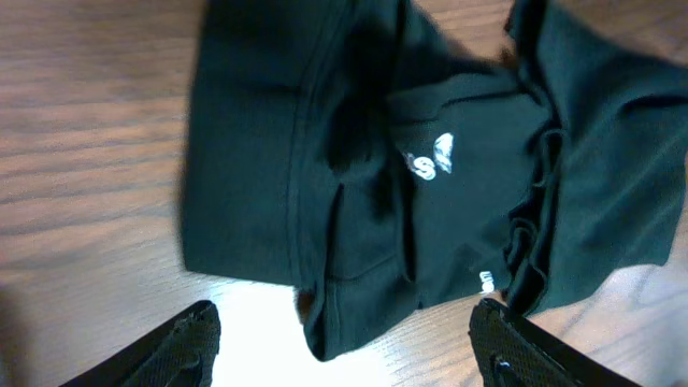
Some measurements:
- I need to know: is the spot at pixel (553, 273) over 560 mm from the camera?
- nope
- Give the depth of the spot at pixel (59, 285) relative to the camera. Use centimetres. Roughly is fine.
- Roughly 18 cm from the viewpoint.
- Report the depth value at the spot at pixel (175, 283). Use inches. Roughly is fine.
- About 8 in.
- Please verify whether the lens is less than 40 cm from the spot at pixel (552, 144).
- yep
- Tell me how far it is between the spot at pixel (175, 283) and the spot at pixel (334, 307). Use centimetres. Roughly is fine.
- I get 9 cm.
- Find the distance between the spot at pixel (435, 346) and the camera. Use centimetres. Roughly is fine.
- 27 cm, roughly.
